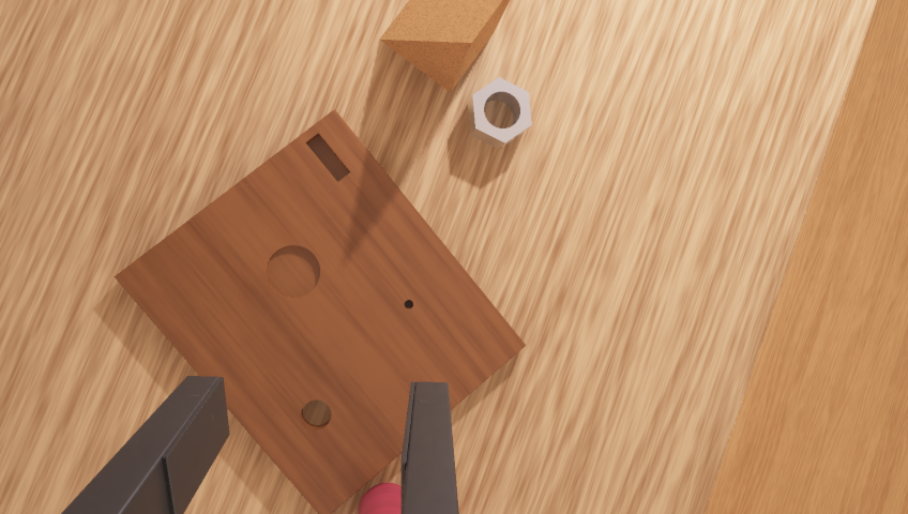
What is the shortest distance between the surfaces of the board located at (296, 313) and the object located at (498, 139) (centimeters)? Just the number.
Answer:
6
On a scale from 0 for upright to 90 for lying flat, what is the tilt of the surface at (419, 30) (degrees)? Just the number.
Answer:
34
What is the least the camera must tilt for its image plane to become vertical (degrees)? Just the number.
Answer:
82
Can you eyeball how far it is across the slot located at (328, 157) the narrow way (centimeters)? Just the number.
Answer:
1
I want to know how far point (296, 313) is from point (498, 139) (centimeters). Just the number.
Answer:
17
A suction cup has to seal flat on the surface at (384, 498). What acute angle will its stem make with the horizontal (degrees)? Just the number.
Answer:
0
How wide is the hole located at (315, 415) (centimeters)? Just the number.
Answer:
2
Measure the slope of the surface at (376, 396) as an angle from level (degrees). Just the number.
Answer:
0
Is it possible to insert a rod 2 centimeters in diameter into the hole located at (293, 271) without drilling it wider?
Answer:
yes
